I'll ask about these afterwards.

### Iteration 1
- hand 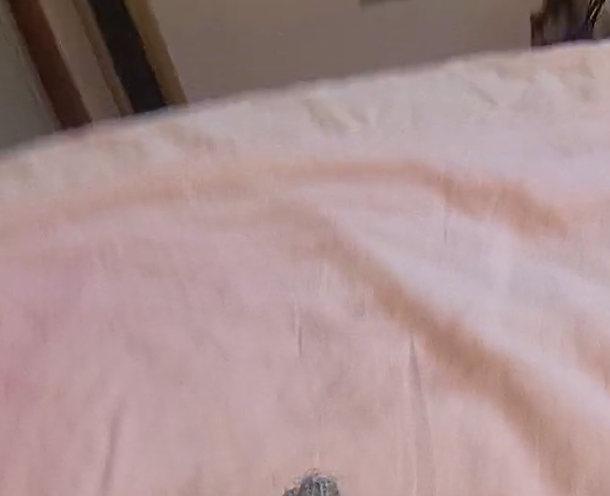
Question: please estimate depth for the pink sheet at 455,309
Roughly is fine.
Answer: ~29 cm

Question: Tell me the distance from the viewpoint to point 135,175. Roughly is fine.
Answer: ~56 cm

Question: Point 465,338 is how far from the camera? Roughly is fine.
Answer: ~27 cm

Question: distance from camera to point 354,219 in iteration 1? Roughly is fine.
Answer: ~38 cm


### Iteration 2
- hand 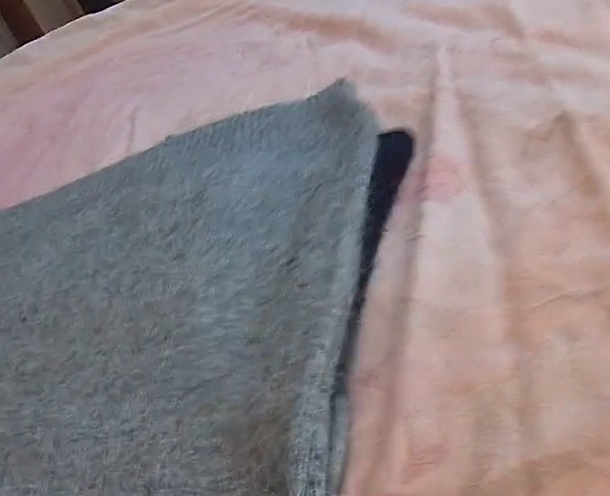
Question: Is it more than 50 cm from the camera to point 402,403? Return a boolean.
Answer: false

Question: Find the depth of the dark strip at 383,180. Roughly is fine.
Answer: ~28 cm

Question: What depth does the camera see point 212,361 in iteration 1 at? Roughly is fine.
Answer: ~31 cm

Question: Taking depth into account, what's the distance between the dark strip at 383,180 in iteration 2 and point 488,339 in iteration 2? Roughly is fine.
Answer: ~10 cm


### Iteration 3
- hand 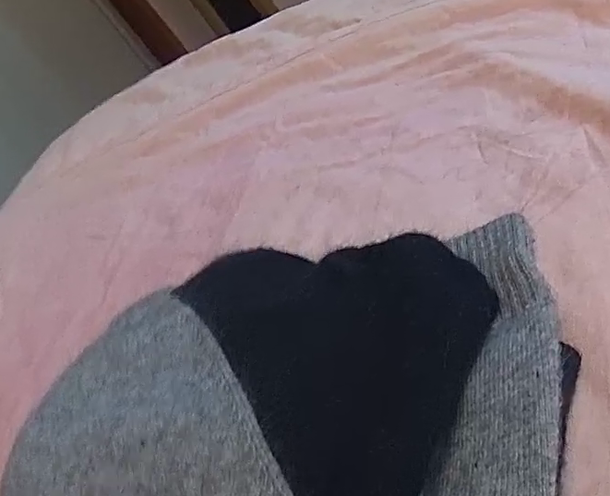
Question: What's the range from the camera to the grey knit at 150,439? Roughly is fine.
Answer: ~21 cm

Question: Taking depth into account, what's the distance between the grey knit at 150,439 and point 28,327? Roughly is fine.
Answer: ~31 cm

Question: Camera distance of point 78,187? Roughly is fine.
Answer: ~65 cm

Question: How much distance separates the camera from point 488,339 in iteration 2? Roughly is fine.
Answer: ~20 cm

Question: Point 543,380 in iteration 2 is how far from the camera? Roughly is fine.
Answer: ~18 cm

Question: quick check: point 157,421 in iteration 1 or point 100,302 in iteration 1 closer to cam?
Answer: point 157,421 in iteration 1

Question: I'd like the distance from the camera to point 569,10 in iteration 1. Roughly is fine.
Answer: ~105 cm

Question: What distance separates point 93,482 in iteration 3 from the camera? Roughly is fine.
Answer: ~21 cm

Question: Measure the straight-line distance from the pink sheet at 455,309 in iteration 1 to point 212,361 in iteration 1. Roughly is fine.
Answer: ~11 cm

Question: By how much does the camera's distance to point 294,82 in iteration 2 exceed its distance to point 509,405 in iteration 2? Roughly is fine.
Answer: ~23 cm

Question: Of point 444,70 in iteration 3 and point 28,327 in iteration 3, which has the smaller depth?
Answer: point 444,70 in iteration 3

